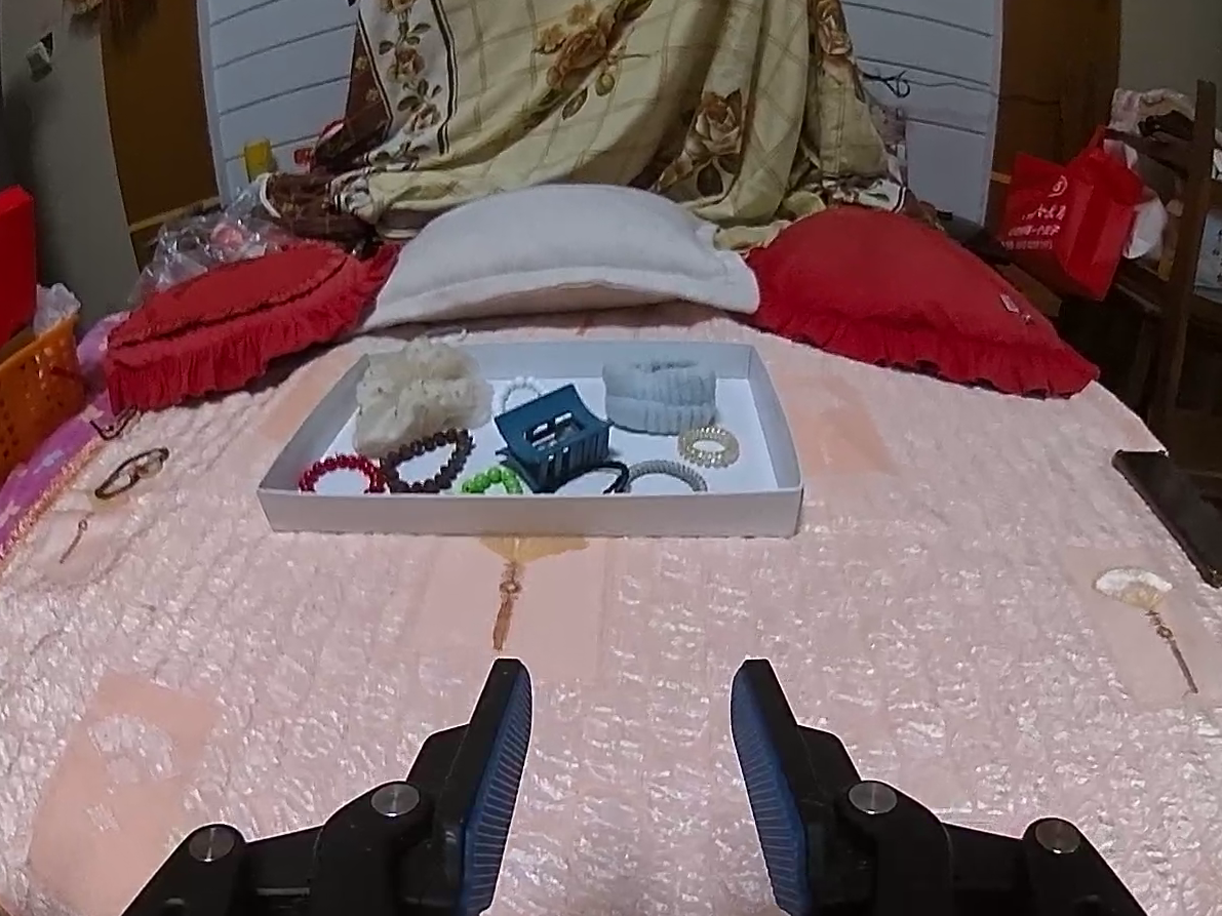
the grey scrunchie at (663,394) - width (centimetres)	5.2
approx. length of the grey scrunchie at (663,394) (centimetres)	7.6
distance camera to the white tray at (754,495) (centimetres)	34.0
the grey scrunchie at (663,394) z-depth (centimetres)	42.5
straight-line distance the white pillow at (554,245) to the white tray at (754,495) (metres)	0.375
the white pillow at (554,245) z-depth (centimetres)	57.8
